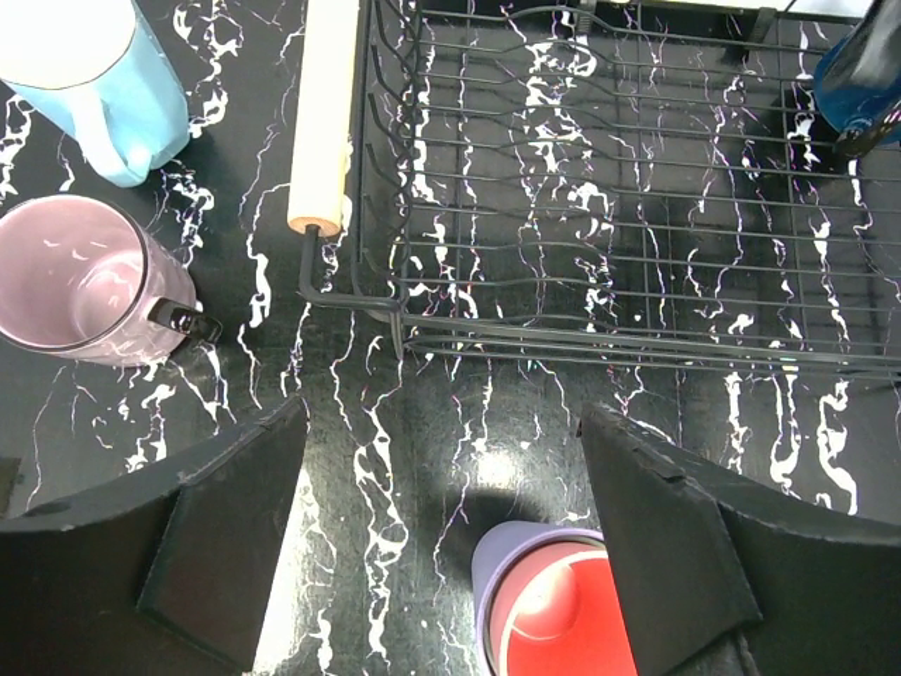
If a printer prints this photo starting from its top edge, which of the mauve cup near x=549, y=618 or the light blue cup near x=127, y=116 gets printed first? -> The light blue cup
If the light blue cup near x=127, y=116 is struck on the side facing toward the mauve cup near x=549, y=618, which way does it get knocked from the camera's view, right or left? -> Left
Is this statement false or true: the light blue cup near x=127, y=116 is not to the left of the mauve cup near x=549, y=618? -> False
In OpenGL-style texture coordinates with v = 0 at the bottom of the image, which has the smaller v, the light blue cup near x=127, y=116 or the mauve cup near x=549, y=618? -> The mauve cup
